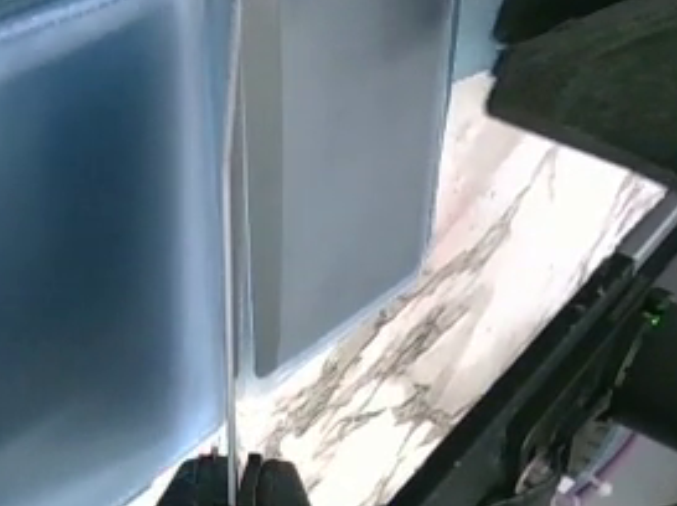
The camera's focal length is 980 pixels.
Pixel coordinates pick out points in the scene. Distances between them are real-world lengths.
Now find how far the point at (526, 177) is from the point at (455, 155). 5.4 cm
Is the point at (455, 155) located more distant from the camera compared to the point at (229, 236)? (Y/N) Y
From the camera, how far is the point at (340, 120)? 18.5 cm
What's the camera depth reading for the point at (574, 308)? 40.1 cm
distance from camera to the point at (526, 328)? 36.4 cm
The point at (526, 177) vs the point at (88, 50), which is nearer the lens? the point at (88, 50)
